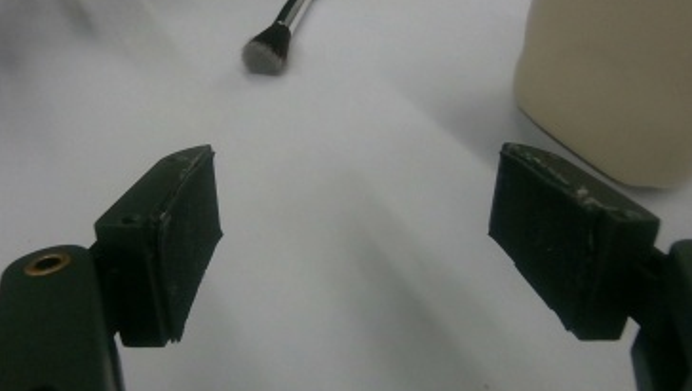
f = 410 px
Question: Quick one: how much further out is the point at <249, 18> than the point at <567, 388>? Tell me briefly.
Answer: About 13.5 centimetres.

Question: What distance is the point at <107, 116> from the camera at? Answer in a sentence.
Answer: It's roughly 23.3 centimetres from the lens.

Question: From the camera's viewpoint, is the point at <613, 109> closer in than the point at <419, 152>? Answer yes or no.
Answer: yes

